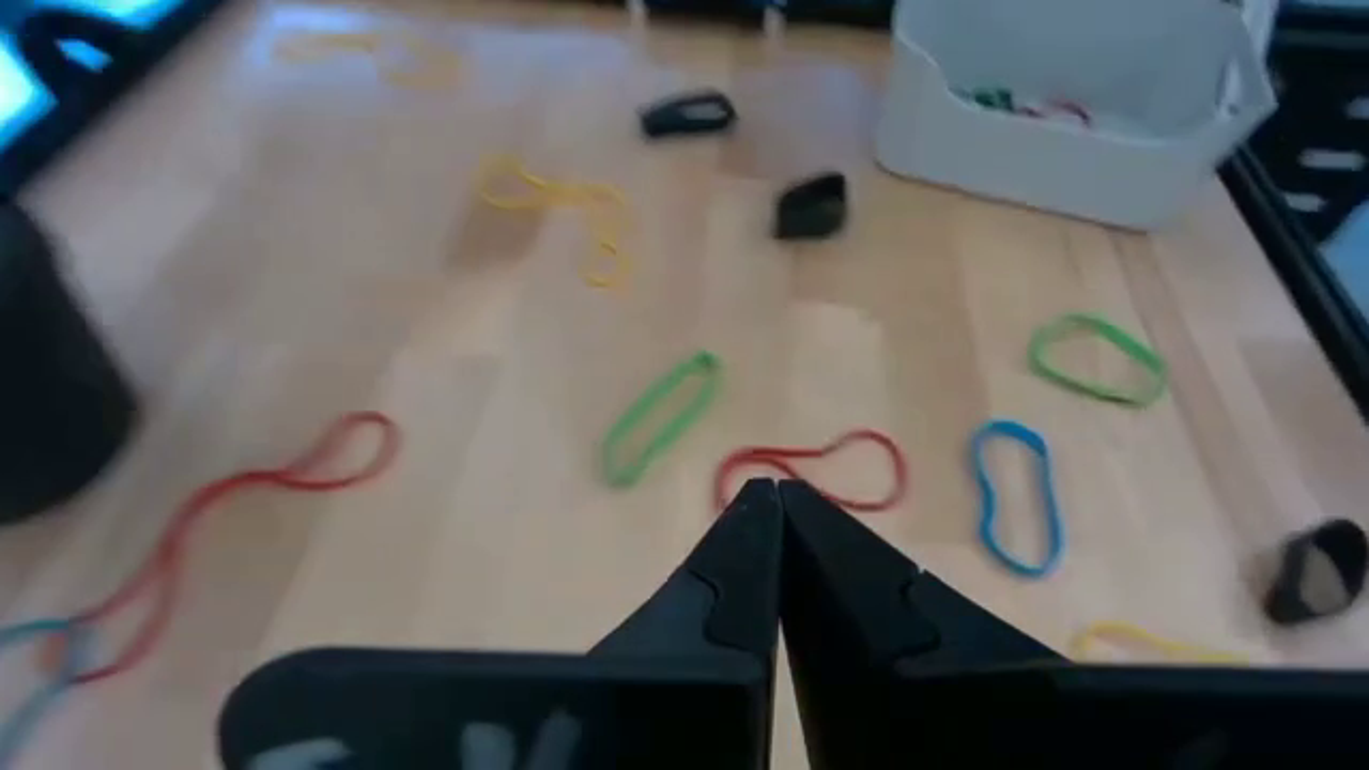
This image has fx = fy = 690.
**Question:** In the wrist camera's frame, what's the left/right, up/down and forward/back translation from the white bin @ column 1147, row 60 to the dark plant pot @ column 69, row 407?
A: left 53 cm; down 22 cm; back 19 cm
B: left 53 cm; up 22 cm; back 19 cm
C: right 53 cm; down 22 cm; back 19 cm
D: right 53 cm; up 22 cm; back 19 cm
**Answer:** A

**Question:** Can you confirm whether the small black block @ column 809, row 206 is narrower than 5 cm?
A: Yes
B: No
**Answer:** A

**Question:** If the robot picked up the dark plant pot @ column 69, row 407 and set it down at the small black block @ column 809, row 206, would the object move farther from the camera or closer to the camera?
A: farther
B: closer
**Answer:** A

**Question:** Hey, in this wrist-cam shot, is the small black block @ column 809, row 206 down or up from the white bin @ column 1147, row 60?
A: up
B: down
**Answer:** B

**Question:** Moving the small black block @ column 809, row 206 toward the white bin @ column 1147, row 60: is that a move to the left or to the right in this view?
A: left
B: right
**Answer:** B

